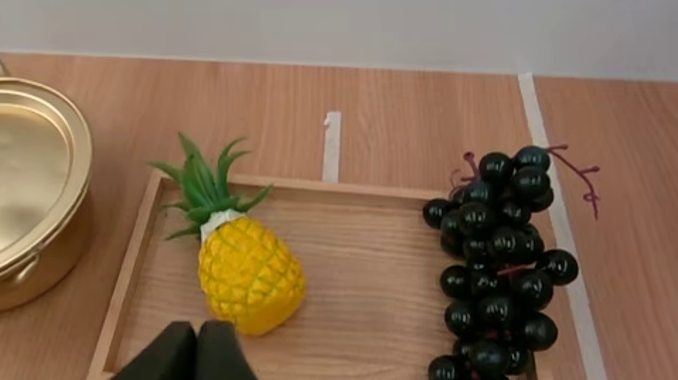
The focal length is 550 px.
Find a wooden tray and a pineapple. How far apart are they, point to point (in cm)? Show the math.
Wooden tray: at (344, 366), depth ≈ 32.9 cm
Pineapple: at (249, 274), depth ≈ 30.4 cm
Offset in the image plane ≈ 8.1 cm
Depth offset = 32.9 - 30.4 = 2.5 cm
Distance = √(offset in the image plane² + depth offset²) = √(8.1² + 2.5²) = 8.5 cm
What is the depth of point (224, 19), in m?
0.47
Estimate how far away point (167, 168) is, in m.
0.35
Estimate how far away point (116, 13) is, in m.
0.48
